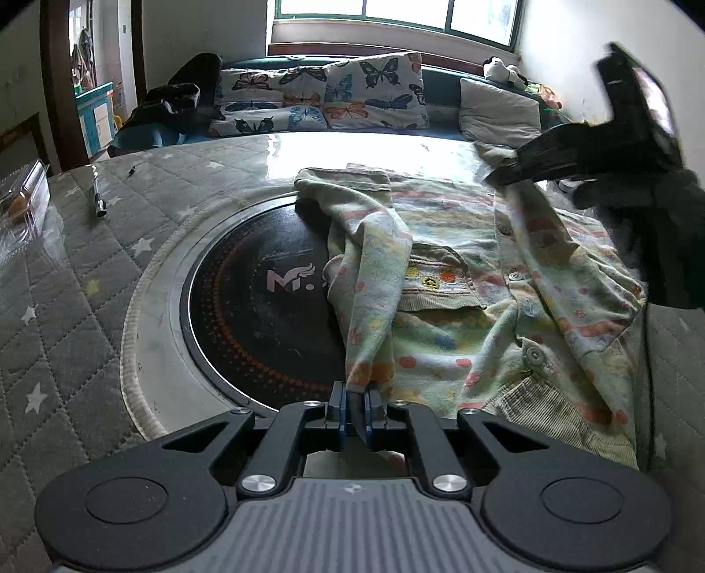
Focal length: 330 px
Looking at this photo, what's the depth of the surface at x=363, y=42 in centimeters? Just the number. 185.3
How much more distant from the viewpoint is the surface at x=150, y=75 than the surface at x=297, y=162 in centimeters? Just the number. 92.8
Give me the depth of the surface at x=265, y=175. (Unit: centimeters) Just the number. 34.4
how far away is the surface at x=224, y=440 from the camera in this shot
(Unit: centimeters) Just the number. 7.5
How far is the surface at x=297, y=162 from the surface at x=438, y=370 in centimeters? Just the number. 31.1
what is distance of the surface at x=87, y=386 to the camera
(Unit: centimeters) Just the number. 14.9
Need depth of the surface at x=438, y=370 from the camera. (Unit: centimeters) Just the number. 18.2
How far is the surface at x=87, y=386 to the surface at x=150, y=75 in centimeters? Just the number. 215.2
